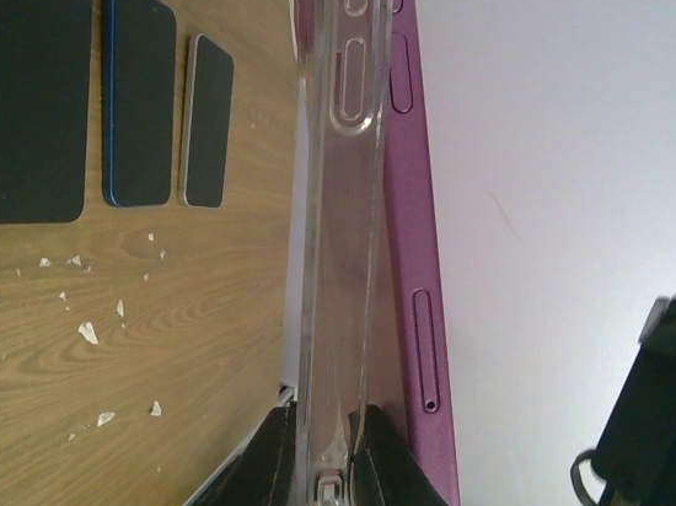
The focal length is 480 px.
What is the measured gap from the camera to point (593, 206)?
2.236 feet

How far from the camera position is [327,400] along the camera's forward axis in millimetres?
79

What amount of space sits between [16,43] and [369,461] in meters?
0.269

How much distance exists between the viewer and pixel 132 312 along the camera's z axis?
1.177 feet

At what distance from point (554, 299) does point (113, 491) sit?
60.7 centimetres

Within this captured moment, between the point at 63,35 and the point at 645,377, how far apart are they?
32.3 cm

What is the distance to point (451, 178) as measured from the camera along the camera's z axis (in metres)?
0.719

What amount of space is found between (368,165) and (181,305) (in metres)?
0.386

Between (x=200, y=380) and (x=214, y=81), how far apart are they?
11.31 inches

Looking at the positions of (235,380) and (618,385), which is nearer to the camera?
(235,380)

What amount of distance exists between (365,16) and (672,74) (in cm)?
74.9

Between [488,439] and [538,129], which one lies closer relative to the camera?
[538,129]

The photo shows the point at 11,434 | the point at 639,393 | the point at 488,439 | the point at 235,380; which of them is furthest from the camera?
the point at 488,439

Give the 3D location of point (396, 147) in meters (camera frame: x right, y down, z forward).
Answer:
(0.011, -0.019, 0.090)

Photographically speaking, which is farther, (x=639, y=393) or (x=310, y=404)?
(x=639, y=393)

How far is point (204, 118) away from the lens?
0.424 metres

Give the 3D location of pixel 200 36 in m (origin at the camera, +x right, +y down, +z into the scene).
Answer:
(-0.115, -0.182, 0.403)

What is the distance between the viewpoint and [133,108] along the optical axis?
32.7 centimetres

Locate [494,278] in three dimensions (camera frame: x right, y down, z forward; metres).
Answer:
(0.231, 0.038, 0.718)

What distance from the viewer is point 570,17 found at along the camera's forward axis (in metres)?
0.669

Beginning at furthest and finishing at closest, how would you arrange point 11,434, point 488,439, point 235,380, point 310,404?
point 488,439, point 235,380, point 11,434, point 310,404

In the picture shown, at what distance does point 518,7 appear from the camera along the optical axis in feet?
2.240

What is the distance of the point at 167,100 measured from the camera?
14.33 inches
